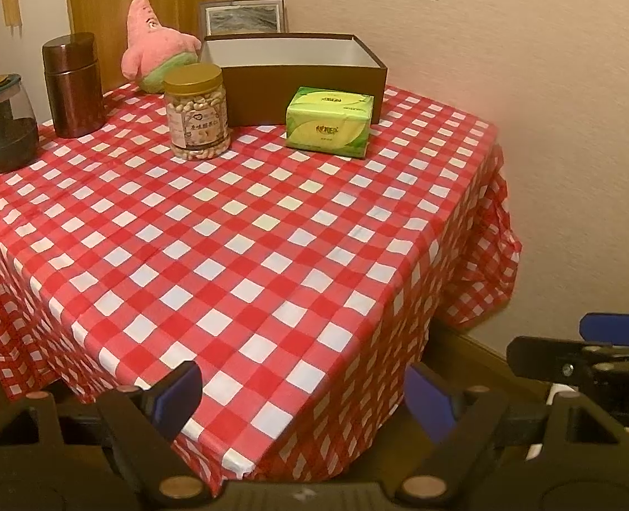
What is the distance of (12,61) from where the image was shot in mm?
951

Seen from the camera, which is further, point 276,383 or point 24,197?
point 24,197

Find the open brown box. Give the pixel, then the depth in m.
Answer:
[298, 68], 0.665 m

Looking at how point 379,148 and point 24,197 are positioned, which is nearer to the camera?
point 24,197

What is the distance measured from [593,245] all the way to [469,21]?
0.587 m

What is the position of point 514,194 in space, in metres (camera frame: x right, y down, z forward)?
(0.478, -0.148, 0.904)

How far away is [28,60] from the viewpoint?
0.877 m

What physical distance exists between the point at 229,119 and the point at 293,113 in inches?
5.87

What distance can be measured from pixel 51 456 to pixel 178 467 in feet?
0.081

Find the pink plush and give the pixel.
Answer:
(150, 44)

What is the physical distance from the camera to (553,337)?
103.9 cm

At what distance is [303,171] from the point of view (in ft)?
2.077

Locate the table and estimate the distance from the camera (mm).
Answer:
(291, 271), 471 mm

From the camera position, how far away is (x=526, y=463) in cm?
6.0

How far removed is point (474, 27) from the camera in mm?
742

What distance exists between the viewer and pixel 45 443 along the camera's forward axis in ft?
0.209

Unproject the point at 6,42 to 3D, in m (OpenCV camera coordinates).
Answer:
(-0.969, -0.692, 0.914)

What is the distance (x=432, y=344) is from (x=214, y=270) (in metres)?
1.010

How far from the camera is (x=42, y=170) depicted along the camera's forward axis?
598 mm

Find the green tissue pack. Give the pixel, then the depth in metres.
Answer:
[330,122], 0.627 metres

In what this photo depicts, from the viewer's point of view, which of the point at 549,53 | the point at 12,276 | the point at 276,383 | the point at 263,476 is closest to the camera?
the point at 263,476
